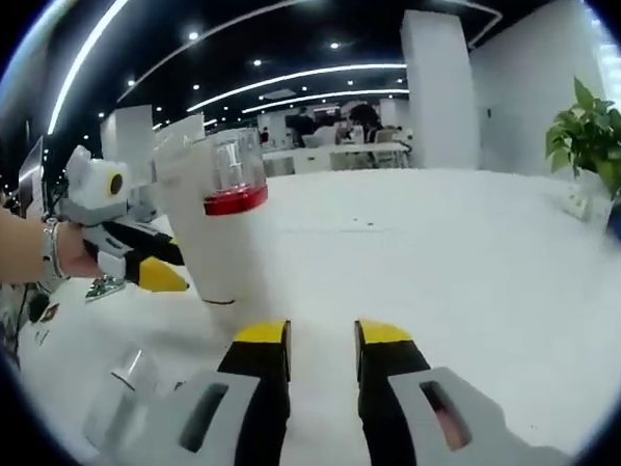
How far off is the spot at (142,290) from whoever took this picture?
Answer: roughly 0.279 m
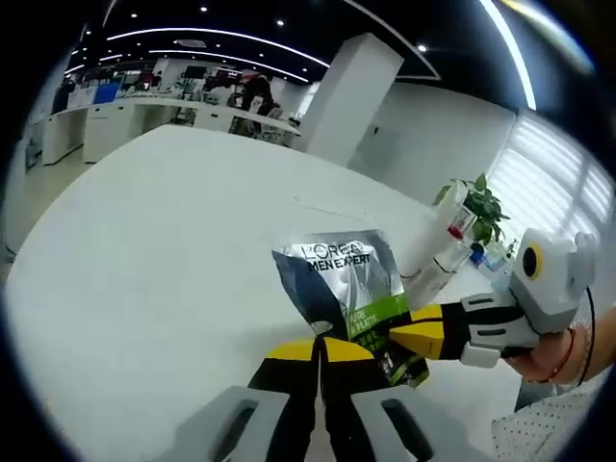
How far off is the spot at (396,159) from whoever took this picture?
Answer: roughly 2.623 m
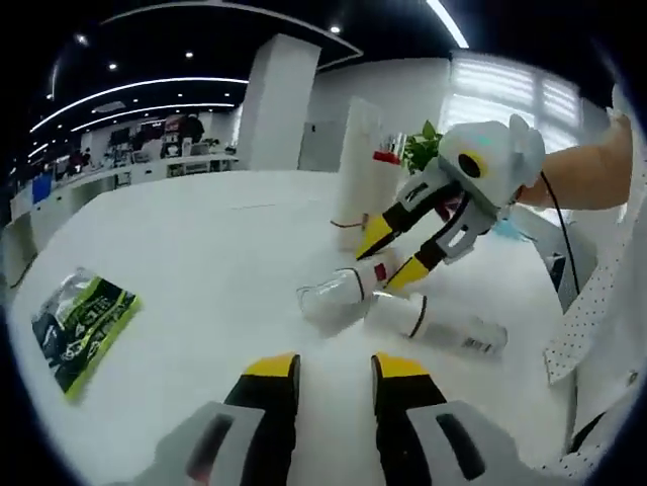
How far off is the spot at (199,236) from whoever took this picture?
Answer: roughly 0.238 m
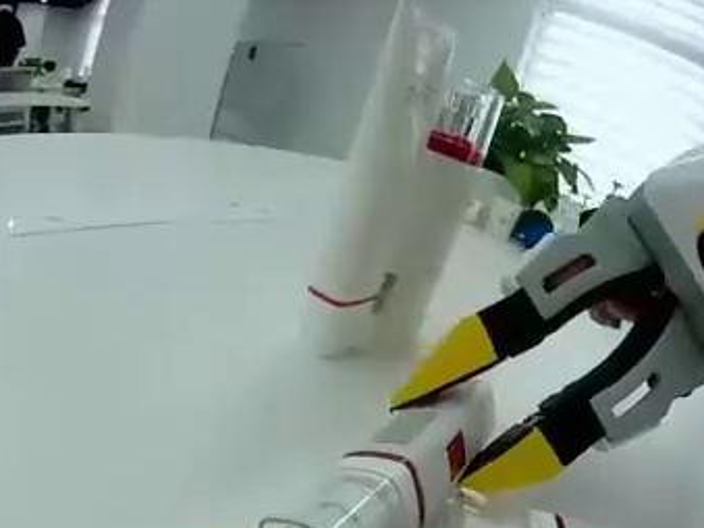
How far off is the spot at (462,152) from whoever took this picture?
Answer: roughly 0.230 m
